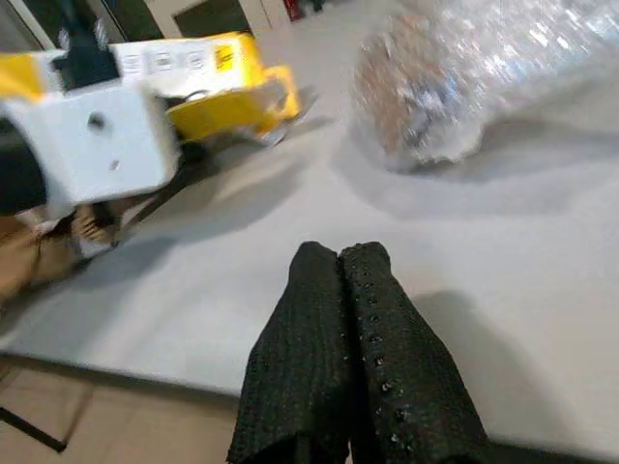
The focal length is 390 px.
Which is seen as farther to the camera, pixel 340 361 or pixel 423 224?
pixel 423 224

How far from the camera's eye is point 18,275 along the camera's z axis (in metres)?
0.216

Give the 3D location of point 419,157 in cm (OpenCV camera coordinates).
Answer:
(4.7, -2.9, 16.8)

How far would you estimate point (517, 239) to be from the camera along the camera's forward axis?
118mm

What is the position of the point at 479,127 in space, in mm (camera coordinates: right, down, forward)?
(65, -38, 151)

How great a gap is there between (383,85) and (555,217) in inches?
3.34

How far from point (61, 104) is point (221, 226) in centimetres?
8.3

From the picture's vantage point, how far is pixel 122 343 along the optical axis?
0.153 metres

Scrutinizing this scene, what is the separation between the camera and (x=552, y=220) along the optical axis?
0.118 meters

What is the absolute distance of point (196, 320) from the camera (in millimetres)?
148

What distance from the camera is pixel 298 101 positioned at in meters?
0.304

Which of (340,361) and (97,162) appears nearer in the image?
(340,361)

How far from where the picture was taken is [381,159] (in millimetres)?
186

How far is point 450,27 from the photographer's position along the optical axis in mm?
145

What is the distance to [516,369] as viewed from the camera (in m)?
0.089

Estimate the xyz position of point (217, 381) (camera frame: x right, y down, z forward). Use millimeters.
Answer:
(-29, 48, 122)

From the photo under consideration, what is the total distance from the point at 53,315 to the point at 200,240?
80 millimetres

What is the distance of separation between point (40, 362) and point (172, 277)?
0.066 meters

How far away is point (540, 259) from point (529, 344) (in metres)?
0.029

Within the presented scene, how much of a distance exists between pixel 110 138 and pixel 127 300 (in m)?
0.071

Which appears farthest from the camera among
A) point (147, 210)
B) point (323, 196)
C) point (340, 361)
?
point (147, 210)

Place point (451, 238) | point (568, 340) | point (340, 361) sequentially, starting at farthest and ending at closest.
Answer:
point (451, 238), point (568, 340), point (340, 361)

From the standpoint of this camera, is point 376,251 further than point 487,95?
No
